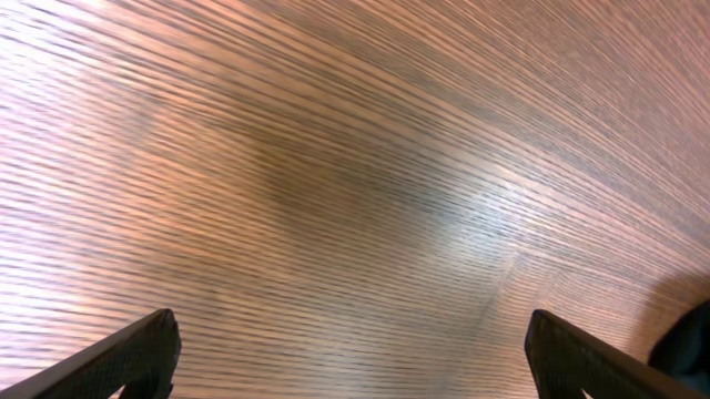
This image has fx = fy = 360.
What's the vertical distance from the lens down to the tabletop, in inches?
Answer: It's 4.6 inches up.
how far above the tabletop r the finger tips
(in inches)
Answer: I'd estimate 1.6 inches.
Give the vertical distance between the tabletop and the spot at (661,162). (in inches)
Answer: It's 0.0 inches up.
